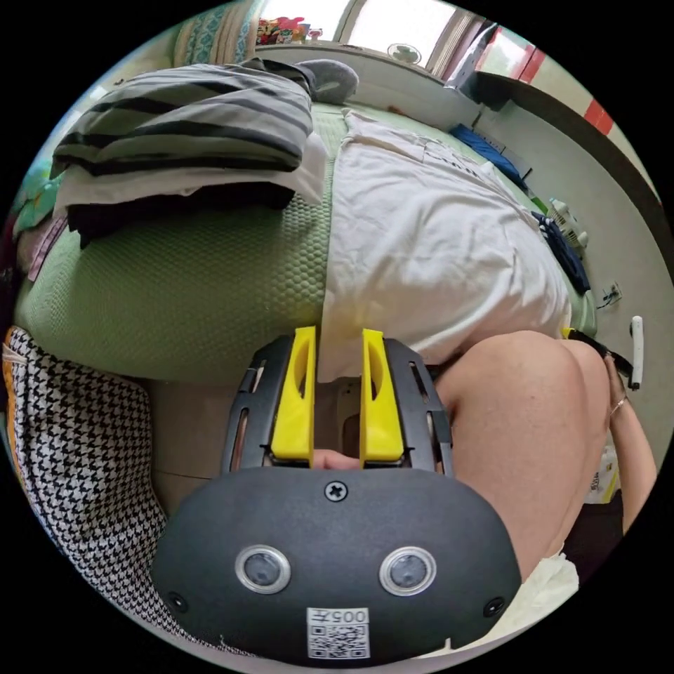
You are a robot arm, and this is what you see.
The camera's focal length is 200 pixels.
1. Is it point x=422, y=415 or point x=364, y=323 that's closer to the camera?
It looks like point x=422, y=415 is nearer.
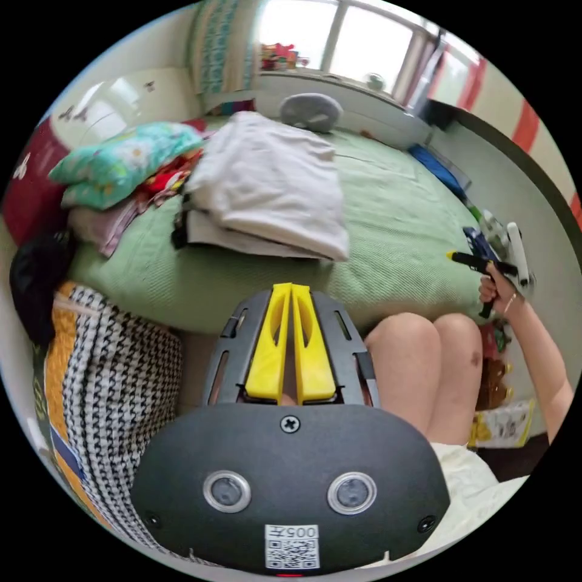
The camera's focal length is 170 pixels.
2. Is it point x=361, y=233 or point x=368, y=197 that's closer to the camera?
It looks like point x=361, y=233 is nearer.
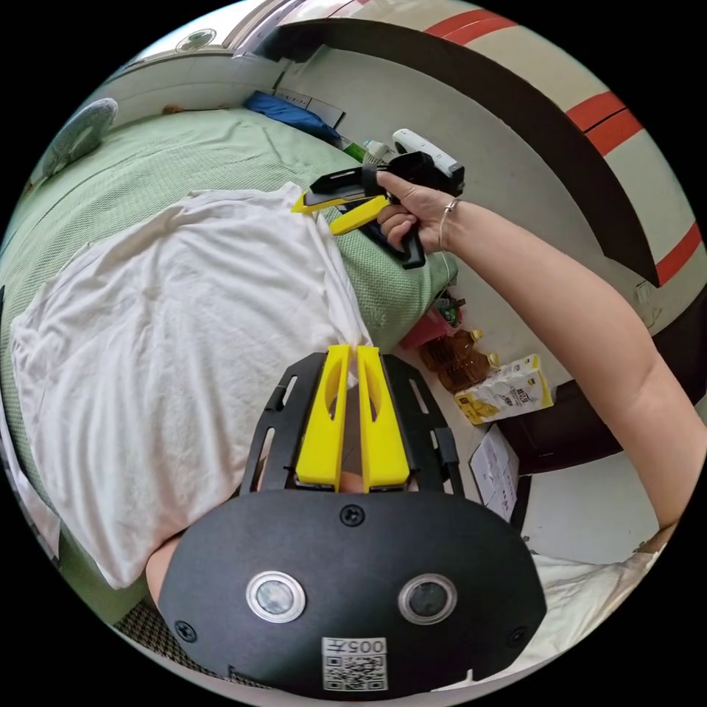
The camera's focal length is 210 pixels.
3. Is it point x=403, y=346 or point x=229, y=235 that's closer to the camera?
It looks like point x=229, y=235 is nearer.
